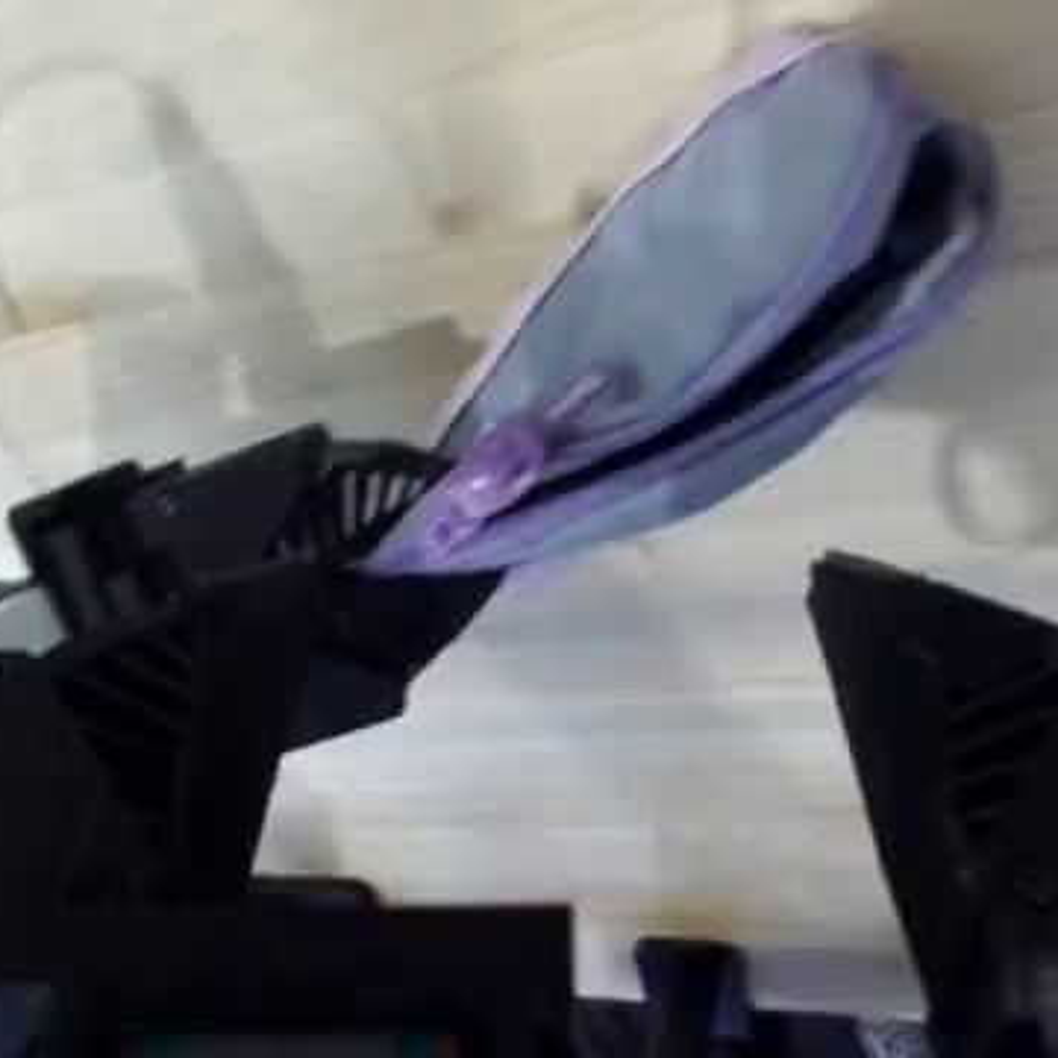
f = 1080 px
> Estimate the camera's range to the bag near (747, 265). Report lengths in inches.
The camera is 9.8 inches from the bag near (747, 265).
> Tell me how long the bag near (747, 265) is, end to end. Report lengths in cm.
16.6 centimeters end to end.
